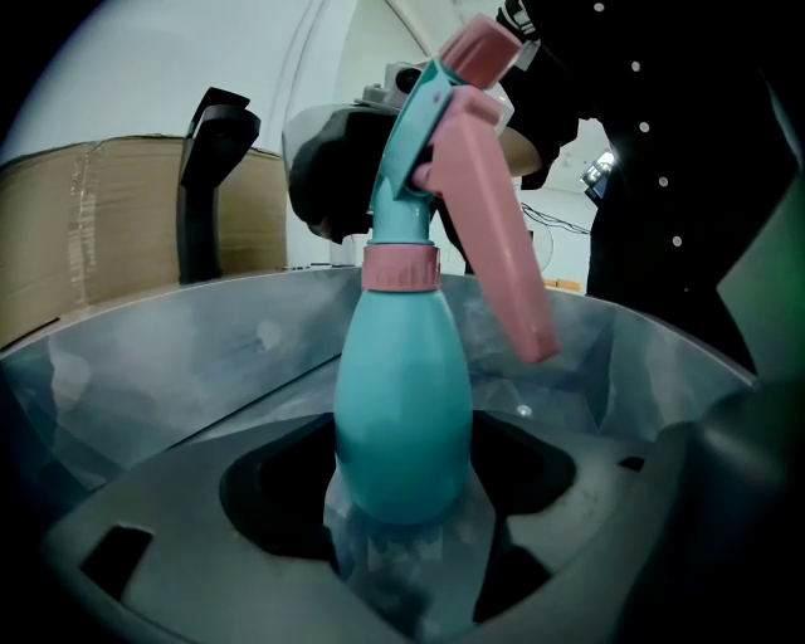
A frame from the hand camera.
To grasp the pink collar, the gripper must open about 15 millimeters.
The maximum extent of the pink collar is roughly 26 millimeters.
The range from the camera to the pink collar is 60 millimeters.
